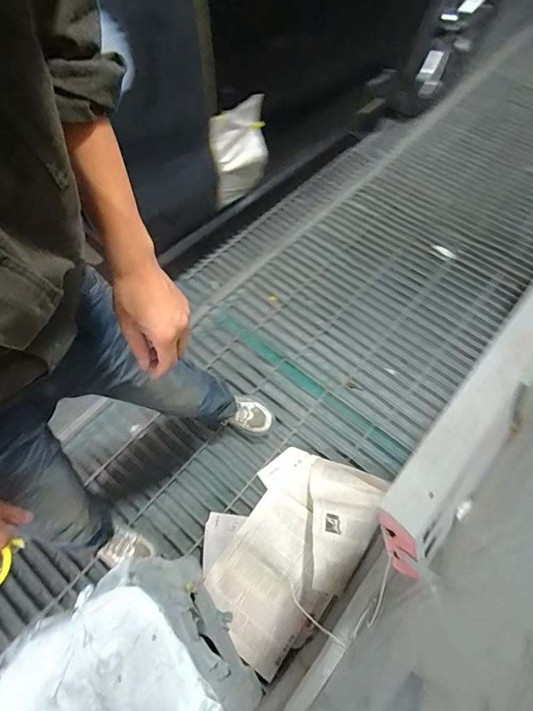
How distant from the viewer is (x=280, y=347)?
60.00 inches

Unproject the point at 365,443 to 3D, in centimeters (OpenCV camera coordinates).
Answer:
(31.7, 28.1, 135.4)

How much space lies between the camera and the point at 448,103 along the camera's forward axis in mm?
2371

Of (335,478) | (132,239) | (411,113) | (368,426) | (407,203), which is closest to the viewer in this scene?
(132,239)

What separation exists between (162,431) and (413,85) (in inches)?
85.03

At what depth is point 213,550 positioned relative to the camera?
1.170 meters

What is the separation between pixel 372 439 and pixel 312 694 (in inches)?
31.10

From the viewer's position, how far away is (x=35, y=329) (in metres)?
0.341

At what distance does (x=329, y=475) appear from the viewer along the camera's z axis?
123.3 centimetres

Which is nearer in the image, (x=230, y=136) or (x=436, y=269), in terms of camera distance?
(x=230, y=136)

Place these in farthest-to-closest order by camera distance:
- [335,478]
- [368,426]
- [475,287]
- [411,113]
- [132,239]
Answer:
1. [411,113]
2. [475,287]
3. [368,426]
4. [335,478]
5. [132,239]

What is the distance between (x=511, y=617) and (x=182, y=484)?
106.5 cm

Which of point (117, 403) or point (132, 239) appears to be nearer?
point (132, 239)

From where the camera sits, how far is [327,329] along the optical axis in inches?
62.27

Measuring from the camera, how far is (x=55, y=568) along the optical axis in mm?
1148

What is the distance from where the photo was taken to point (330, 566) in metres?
1.053

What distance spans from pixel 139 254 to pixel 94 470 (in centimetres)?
103.8

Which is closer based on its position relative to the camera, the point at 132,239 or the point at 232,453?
the point at 132,239

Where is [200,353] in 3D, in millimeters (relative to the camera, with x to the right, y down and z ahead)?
(-231, -6, 1487)

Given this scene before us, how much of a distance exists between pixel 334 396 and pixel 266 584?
61.4 centimetres

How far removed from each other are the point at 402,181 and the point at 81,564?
2119mm

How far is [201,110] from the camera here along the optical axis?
112.5 cm

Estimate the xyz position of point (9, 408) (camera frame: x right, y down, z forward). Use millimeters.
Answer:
(-315, 65, 518)
